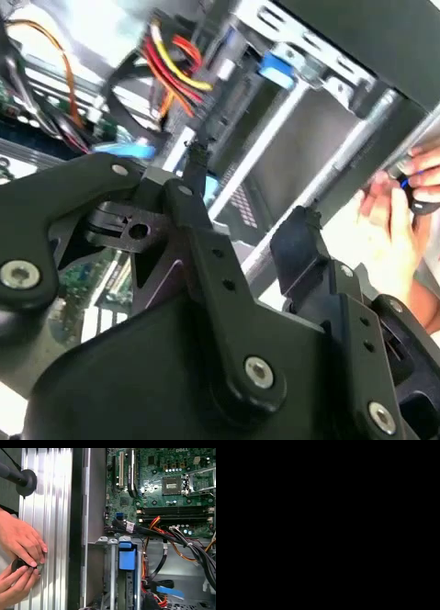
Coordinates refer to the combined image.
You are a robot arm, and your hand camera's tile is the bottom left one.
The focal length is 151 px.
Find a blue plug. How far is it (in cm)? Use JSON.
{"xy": [170, 592], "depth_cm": 16.4}
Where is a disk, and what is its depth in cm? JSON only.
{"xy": [127, 561], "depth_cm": 21.8}
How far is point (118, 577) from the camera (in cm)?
22.4
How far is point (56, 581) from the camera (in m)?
0.421
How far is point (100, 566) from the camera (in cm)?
35.9
